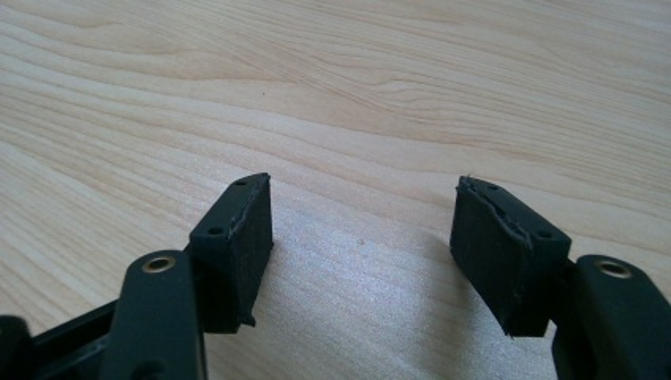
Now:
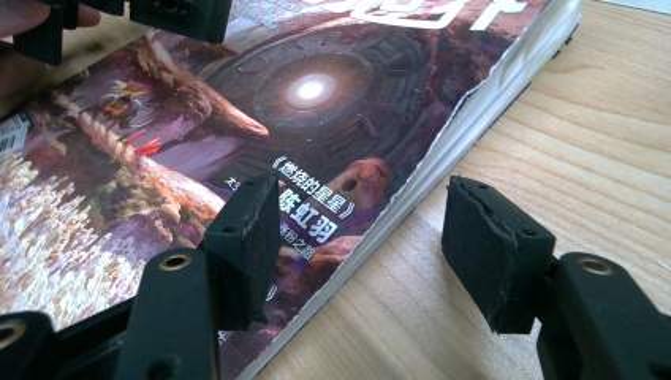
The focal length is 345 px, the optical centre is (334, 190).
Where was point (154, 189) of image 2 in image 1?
out of view
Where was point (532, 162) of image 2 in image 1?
[17, 86]
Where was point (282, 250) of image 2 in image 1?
moved
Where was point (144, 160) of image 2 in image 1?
out of view
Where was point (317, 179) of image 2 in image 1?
moved
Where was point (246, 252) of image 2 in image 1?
on the gripper
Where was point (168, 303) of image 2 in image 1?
on the gripper
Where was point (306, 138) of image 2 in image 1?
out of view
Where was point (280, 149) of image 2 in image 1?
out of view
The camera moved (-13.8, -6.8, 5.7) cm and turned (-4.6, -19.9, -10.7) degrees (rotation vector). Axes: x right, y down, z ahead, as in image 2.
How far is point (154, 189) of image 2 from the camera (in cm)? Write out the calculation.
In image 1: out of view, so can't triangulate
Estimated depth ≈ 12.8 cm
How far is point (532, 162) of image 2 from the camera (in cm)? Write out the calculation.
In image 1: (17, 86)
Lens distortion: small
Without the rotation = (17, 86) rotated by (4.6, 19.9, 10.7) degrees = (205, 41)
Disparity in x = 205 - 532 = -327 px
Pixels from centre = 205 - 334 = -129 px
Depth = (focal length · move right - pixels from centre · move ahead) / disparity = (345 · (-13.8) - (-129) · 5.7) / (-327) = (-4761 - (-735.3)) / (-327) = -4025.7 / (-327) = 12.3 cm
